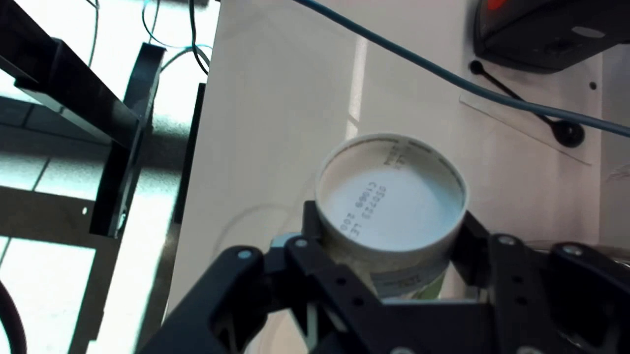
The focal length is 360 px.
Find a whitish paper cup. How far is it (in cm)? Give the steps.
Location: (392, 190)
Opposite edges: (326, 158), (449, 256)
Span in pixels = √((449 − 326)² + (256 − 158)²) = 157 px
Real span ≈ 6.3 cm
Distance from the camera = focal length × real span ÷ span in pixels = 360 × 6.3 ÷ 157 = 14.4 cm
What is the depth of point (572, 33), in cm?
43.2
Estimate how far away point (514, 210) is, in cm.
51.6
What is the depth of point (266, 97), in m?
0.454
